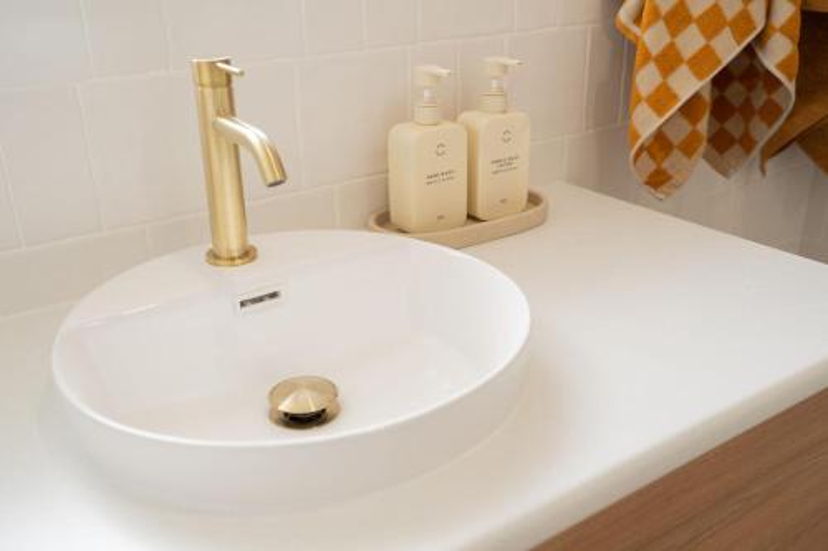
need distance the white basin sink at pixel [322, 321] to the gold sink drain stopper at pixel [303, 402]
14 centimeters

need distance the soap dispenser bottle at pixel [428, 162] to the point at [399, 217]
8 centimeters

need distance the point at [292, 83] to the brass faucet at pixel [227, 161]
18 centimeters

